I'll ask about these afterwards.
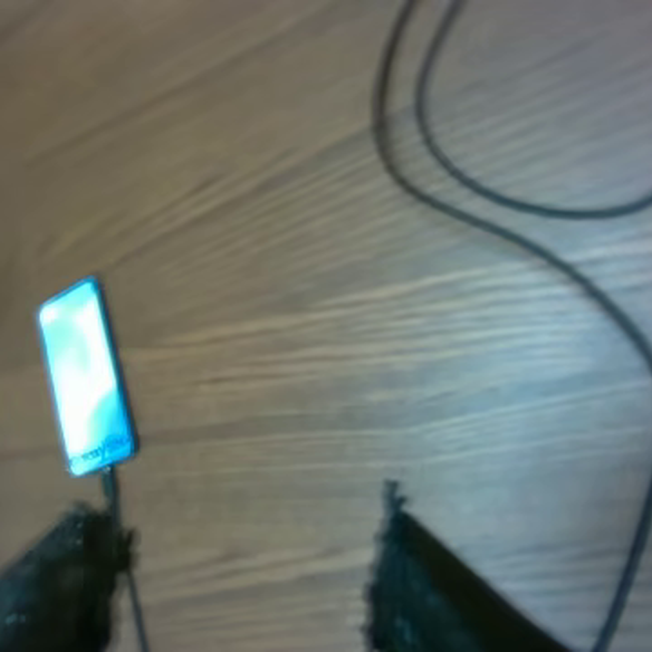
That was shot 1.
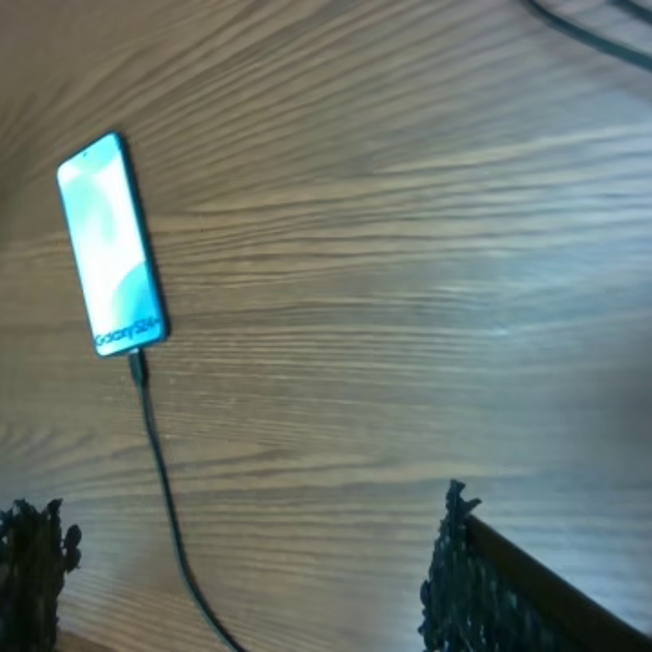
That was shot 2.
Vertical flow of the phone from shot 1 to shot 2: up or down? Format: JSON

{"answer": "up"}

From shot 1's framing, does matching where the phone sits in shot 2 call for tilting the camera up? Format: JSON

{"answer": "no"}

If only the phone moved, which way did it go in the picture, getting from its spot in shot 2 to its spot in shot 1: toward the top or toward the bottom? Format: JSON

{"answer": "toward the bottom"}

